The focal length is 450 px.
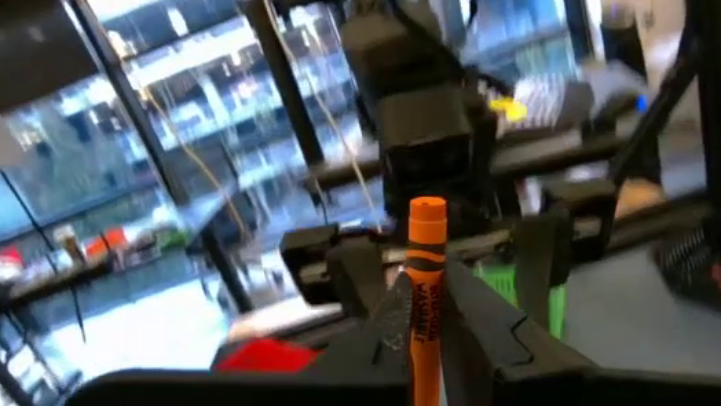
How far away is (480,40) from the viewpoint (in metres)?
3.153

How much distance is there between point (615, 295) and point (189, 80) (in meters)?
3.077

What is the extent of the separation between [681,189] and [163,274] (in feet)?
11.296

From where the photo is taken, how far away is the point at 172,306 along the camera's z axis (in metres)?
3.210

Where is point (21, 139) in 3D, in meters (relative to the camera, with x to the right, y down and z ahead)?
(-2.298, -0.428, 3.020)

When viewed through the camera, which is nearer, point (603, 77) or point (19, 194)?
point (603, 77)

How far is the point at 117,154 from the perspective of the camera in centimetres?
314.0

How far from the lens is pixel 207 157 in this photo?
320.2cm

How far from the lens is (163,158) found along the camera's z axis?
10.415 ft

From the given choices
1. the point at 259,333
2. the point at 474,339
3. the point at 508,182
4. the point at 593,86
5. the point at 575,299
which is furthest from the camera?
the point at 593,86

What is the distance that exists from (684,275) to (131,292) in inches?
145.77

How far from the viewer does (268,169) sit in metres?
3.278

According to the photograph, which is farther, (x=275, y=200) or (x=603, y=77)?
(x=275, y=200)

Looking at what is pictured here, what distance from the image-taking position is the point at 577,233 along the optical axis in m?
0.249

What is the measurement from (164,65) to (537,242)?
10.663 ft

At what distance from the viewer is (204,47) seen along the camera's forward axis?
2.991m

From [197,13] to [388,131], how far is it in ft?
10.319

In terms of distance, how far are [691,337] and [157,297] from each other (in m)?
3.622

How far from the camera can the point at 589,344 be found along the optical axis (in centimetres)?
45.5

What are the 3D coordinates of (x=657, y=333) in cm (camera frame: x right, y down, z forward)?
(29.8, 13.1, 43.7)

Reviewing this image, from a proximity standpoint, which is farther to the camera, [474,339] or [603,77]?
[603,77]

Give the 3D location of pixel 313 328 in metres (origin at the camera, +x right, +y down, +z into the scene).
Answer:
(-0.070, 0.185, 0.655)

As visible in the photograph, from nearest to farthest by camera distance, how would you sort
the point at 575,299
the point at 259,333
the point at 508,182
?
the point at 575,299
the point at 259,333
the point at 508,182
